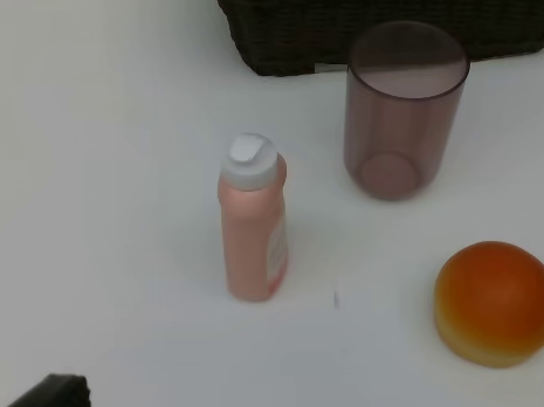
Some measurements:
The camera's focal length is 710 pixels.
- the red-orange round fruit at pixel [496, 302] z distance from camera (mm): 363
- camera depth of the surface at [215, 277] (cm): 42.9
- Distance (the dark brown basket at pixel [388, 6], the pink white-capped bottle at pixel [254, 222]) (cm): 21.3
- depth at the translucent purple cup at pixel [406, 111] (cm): 38.4
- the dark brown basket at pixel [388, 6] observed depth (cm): 48.4
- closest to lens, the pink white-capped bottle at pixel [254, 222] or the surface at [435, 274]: pink white-capped bottle at pixel [254, 222]
